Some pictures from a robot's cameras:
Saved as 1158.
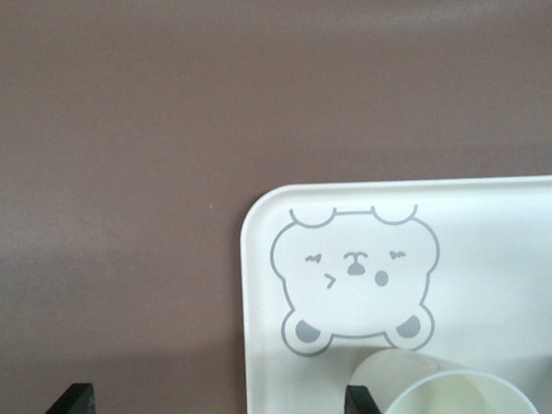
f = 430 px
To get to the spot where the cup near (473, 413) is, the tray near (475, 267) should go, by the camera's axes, 1.9 centimeters to the left, 7.6 centimeters down and 3.4 centimeters back.
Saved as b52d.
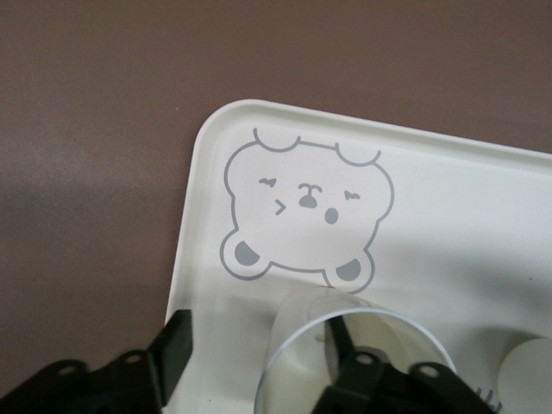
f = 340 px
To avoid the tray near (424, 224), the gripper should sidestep left.
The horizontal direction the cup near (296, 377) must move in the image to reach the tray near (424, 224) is right.
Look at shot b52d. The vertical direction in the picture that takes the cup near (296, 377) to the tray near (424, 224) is up.
